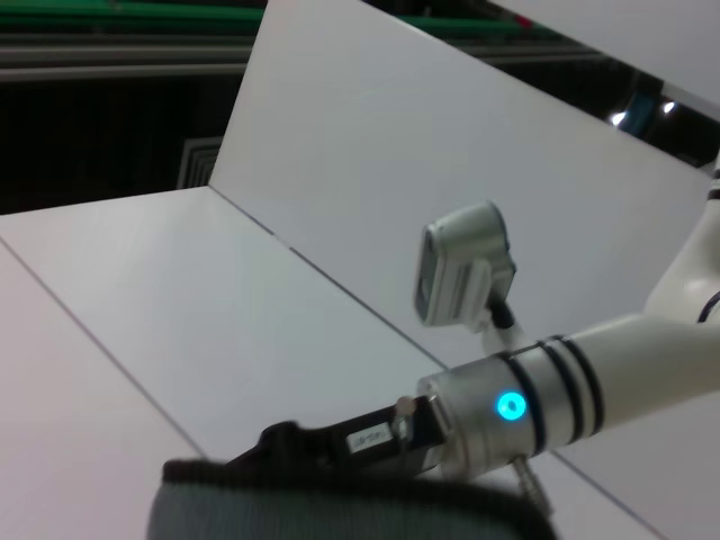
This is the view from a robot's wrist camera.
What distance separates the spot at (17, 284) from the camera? about 77.2 cm
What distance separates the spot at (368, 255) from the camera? about 96.4 cm
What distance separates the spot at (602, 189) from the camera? about 78.4 cm
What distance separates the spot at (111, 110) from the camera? about 177.4 cm
